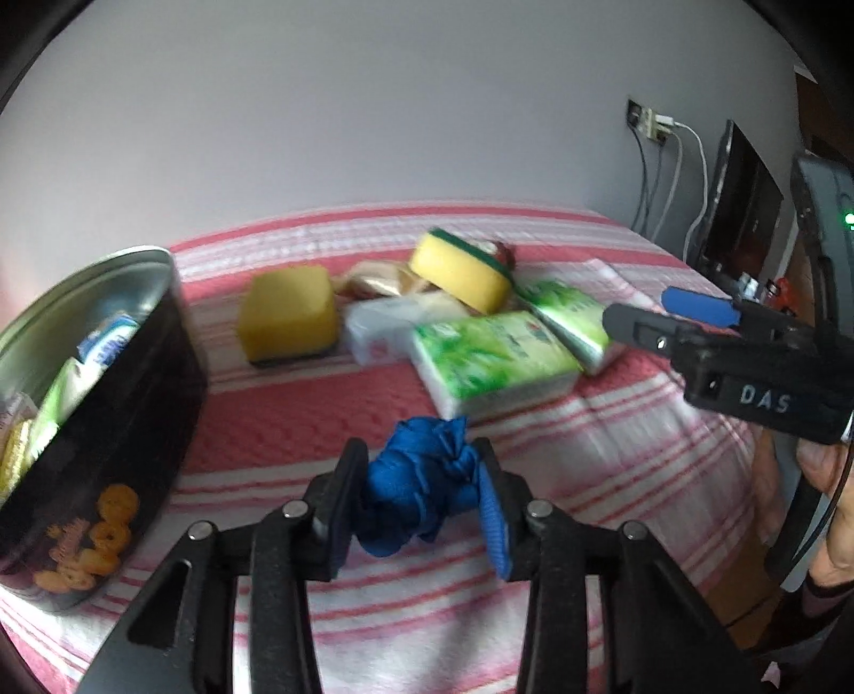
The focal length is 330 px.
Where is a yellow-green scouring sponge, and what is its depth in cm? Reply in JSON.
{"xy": [462, 270], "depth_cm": 16.7}
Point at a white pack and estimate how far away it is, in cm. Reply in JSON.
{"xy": [379, 329], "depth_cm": 16.6}
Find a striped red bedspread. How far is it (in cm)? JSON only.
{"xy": [299, 422], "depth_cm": 14.7}
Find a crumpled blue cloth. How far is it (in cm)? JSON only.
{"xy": [422, 494], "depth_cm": 9.0}
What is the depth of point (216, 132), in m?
0.31
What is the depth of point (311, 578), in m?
0.06
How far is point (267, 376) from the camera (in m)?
0.17
